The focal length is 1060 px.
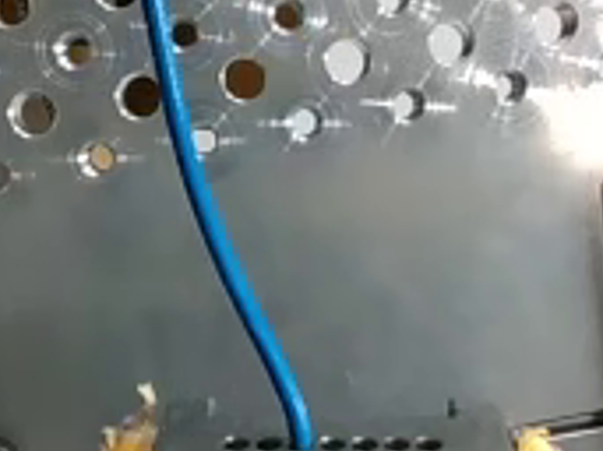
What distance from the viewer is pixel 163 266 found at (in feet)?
0.680

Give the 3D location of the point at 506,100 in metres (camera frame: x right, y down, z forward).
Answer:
(0.040, -0.024, 0.208)

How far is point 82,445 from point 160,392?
19 millimetres

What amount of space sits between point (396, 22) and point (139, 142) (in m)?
0.054

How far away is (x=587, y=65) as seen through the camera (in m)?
0.208

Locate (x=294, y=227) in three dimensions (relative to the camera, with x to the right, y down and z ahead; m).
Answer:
(-0.001, 0.000, 0.208)

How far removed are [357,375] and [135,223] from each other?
0.175 feet

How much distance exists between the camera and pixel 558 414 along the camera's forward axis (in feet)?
0.709

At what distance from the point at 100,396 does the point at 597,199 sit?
0.106m

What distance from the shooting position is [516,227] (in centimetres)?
21.1

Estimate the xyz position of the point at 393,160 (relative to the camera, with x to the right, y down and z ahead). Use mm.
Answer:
(18, -13, 208)

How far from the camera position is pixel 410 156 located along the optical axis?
0.683ft

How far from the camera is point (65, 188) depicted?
0.204m

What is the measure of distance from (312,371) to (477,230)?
4.3 centimetres

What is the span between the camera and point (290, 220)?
20.8 centimetres

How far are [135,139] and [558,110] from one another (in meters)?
0.082

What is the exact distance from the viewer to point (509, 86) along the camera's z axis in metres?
0.208

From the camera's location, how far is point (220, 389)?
21.1 centimetres
